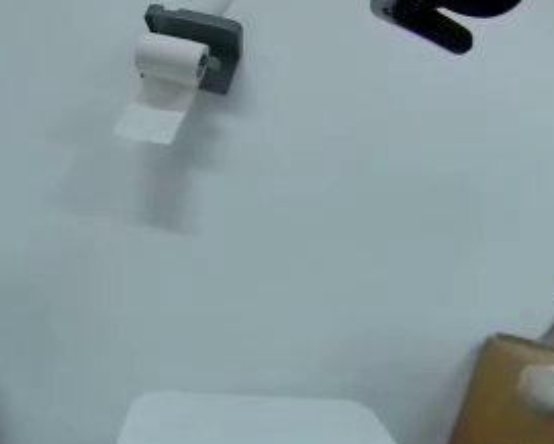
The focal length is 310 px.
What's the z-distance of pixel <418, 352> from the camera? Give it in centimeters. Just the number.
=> 63.3
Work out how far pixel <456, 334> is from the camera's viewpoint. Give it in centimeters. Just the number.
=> 64.4
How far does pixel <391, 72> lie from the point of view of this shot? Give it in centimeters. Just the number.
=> 64.8
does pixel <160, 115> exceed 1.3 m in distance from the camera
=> No
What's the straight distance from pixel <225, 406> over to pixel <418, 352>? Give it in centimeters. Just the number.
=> 46.7
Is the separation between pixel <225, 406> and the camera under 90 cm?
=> Yes
